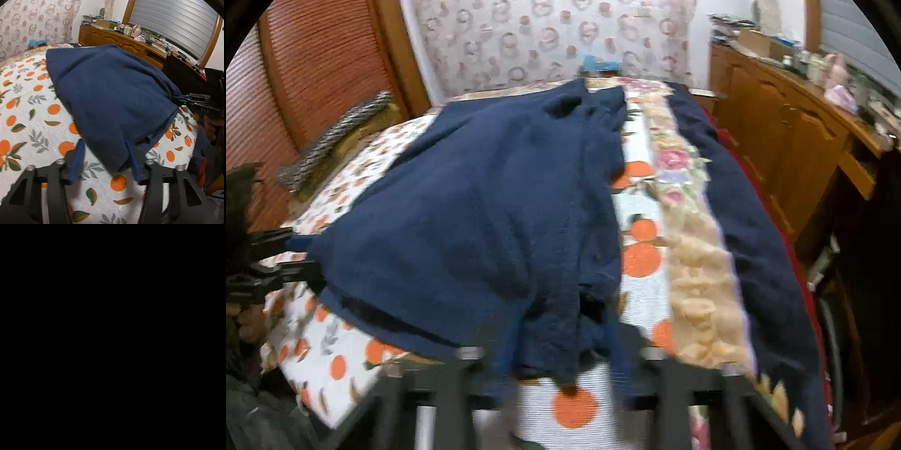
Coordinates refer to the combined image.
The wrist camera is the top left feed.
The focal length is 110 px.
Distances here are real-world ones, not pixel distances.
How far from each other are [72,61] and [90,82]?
0.080 metres

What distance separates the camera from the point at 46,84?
177mm

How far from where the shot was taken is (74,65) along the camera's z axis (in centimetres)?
18.4

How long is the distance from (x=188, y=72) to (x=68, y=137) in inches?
30.61

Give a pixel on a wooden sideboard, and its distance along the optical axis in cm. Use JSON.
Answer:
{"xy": [125, 43], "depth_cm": 119.3}

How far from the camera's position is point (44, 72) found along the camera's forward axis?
7.79 inches

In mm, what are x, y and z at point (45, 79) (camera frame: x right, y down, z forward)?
(-138, -70, 186)

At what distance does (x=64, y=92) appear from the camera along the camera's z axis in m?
0.153

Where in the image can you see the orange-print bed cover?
(12, 121)

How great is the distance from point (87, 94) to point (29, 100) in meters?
0.110

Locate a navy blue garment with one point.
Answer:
(108, 97)

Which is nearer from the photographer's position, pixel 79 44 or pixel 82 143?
pixel 82 143

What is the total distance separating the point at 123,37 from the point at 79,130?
4.794 ft

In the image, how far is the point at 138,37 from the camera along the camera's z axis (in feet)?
3.583

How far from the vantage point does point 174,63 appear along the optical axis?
0.604 metres

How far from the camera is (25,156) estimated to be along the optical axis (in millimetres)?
90

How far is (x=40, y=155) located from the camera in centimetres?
9.9

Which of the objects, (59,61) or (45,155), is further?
(59,61)

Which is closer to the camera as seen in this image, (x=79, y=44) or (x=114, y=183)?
(x=114, y=183)

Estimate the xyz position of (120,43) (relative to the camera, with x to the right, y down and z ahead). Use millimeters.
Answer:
(127, -940, 1235)
